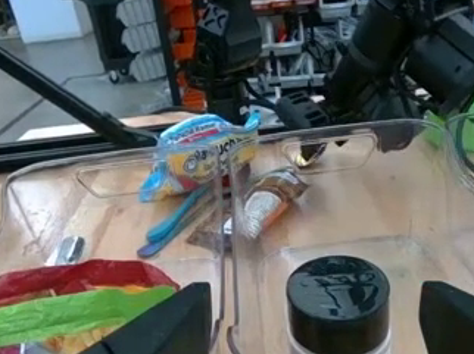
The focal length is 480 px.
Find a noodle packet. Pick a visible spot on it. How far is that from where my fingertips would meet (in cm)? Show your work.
Where the fingertips would meet: pixel (314, 299), depth ≈ 10.9 cm
Noodle packet: pixel (186, 166), depth ≈ 50.3 cm
Forward = object depth - fingertip depth = 50.3 - 10.9 = 39.4 cm
Right of the fingertips ≈ -9.8 cm
Down from the fingertips ≈ -7.4 cm
Total distance = √(forward² + right² + down²) = √(39.4² + (-9.8)² + (-7.4)²) = 41.3 cm
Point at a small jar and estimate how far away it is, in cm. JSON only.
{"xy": [336, 287], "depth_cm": 20.4}
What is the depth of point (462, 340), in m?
0.086
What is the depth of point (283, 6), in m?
2.089
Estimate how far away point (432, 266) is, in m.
0.390
